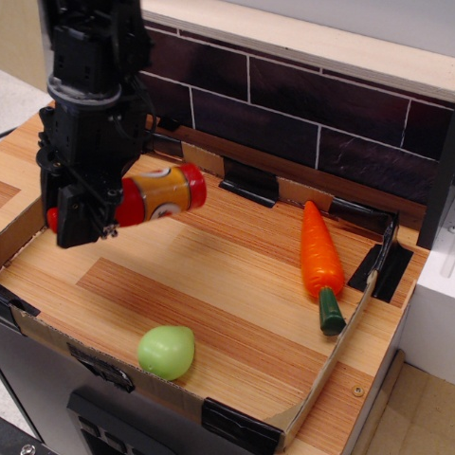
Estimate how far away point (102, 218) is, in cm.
33.5
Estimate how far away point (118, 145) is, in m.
0.34
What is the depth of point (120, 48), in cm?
29.5
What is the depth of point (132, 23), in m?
0.30
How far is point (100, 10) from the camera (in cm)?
27.0
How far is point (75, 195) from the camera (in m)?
0.34
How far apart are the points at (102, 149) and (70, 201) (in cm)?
3.6
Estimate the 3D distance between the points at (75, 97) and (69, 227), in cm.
8.4
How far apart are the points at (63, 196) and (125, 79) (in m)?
0.08
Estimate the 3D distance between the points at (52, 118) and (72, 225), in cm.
7.2
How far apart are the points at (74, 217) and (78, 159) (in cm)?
3.6
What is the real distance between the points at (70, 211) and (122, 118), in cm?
6.4
